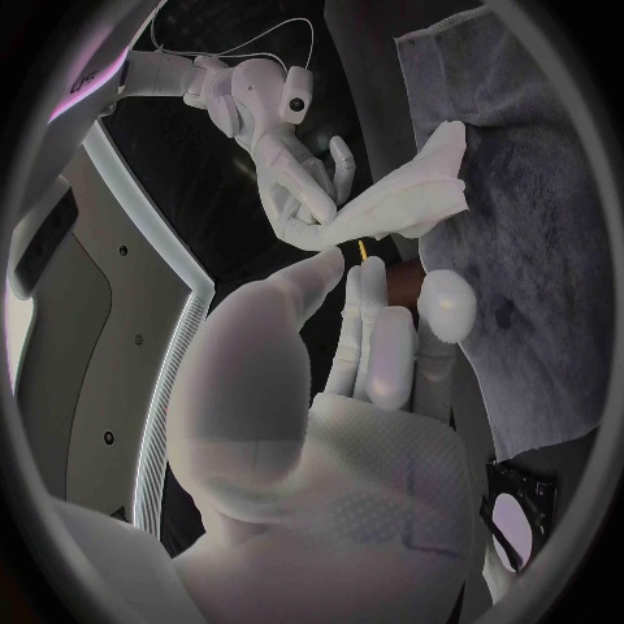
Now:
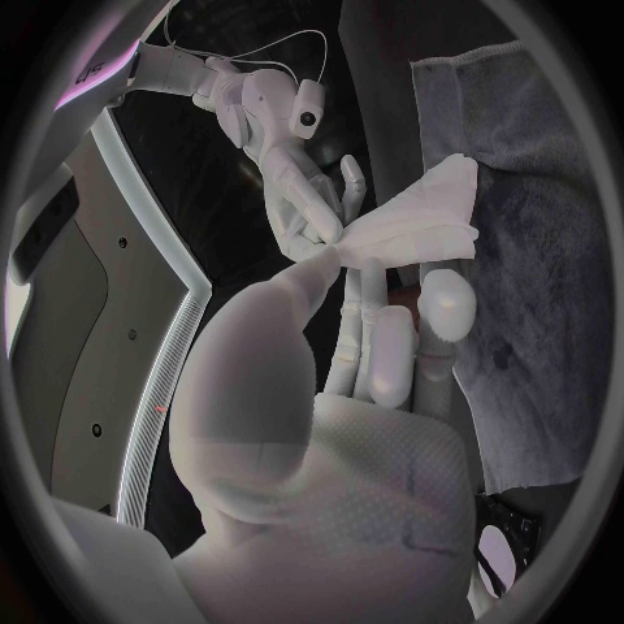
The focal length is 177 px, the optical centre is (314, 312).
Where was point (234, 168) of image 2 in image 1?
[229, 165]
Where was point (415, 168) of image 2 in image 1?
[408, 141]
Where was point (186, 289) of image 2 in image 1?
[189, 290]
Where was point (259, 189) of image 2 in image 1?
[254, 182]
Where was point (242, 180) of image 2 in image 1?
[237, 176]
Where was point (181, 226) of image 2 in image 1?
[180, 229]
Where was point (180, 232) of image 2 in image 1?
[179, 234]
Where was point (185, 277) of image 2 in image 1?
[187, 278]
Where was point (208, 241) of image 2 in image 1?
[208, 240]
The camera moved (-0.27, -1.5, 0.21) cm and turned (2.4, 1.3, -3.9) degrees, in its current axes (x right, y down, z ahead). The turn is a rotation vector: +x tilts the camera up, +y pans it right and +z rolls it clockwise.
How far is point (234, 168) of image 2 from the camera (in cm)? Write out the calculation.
Match in image 1: (229, 165)
Lens distortion: too large to triangulate
Depth by eye: about 87.4 cm
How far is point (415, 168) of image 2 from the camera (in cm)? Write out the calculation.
Match in image 1: (408, 141)
Lens distortion: too large to triangulate
Depth by eye: about 22.4 cm
